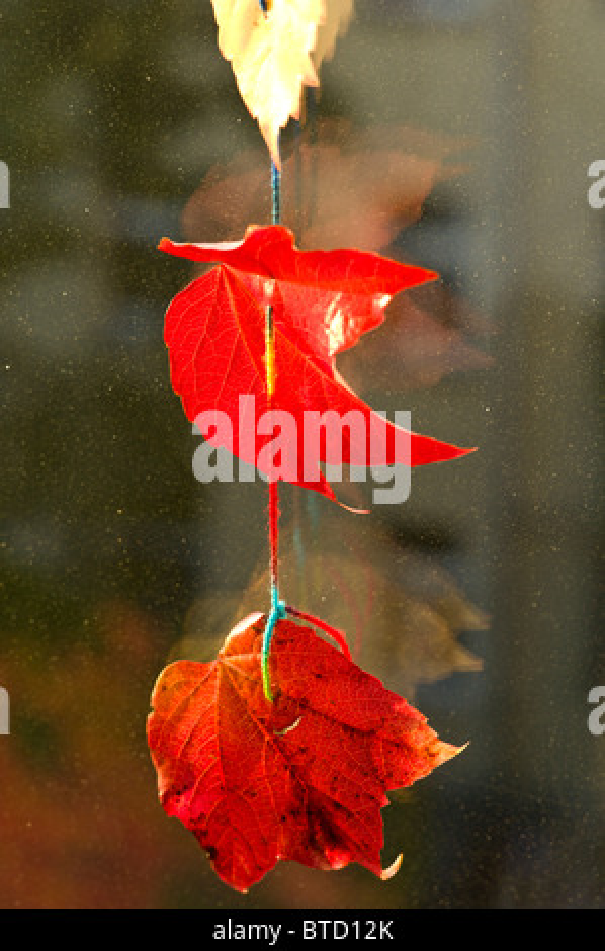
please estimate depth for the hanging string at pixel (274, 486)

32.0 centimeters

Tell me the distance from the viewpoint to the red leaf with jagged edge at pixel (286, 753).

31.7 centimeters

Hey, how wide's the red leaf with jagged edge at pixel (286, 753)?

7.6 centimeters

